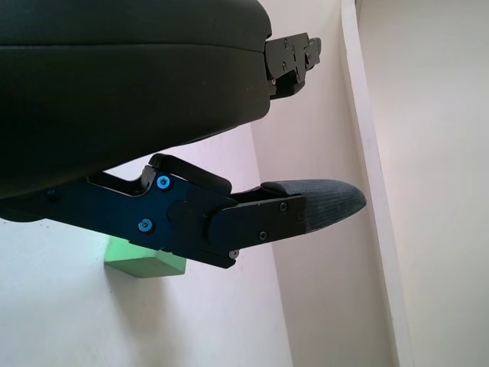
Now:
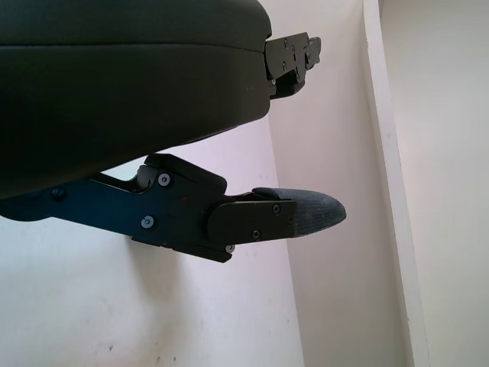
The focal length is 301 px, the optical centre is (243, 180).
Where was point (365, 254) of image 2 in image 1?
[350, 257]
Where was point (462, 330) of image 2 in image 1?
[444, 322]
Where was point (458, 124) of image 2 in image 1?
[436, 124]
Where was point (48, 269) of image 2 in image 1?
[23, 327]
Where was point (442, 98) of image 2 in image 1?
[421, 99]
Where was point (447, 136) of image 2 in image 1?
[426, 136]
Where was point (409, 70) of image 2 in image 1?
[387, 71]
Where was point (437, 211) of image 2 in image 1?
[418, 210]
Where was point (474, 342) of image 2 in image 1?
[454, 333]
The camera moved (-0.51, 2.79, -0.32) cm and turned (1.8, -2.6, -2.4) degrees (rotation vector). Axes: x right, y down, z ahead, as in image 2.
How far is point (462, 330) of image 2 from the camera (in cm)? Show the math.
Match in image 1: (444, 322)
Lens distortion: small
With the camera's turn undone = (444, 322) rotated by (-1.8, 2.6, 2.4) degrees = (461, 348)
Parallax in y = 348 - 330 = 18 px
Pixels from centre = 348 - 180 = 168 px
Depth = (focal length * move down - pixels from centre * move ahead) / parallax = (301 * 2.79 - 168 * (-0.32)) / 18 = (839.79 - (-53.76)) / 18 = 893.55 / 18 = 49.6 cm
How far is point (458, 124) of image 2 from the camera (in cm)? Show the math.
Match in image 1: (436, 124)
Lens distortion: small
With the camera's turn undone = (436, 124) rotated by (-1.8, 2.6, 2.4) degrees = (457, 141)
Parallax in y = 141 - 124 = 17 px
Pixels from centre = 141 - 180 = -39 px
Depth = (focal length * move down - pixels from centre * move ahead) / parallax = (301 * 2.79 - (-39) * (-0.32)) / 17 = (839.79 - 12.48) / 17 = 827.31 / 17 = 48.7 cm
